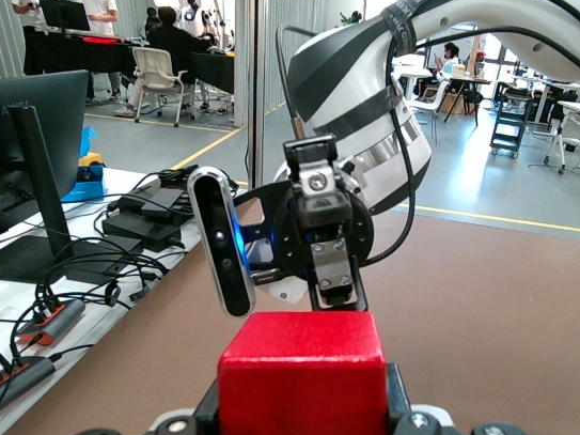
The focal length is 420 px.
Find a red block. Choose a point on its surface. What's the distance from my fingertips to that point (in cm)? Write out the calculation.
Where the fingertips would meet: pixel (310, 385), depth ≈ 16.4 cm
Red block: pixel (303, 401), depth ≈ 11.7 cm
Forward = object depth − fingertip depth = 11.7 − 16.4 = -4.7 cm
Right of the fingertips ≈ 0.1 cm
Down from the fingertips ≈ -1.4 cm
Total distance = √(forward² + right² + down²) = √((-4.7)² + 0.1² + (-1.4)²) = 4.9 cm
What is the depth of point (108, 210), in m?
1.13
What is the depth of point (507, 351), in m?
0.79
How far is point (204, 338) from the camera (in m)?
0.74
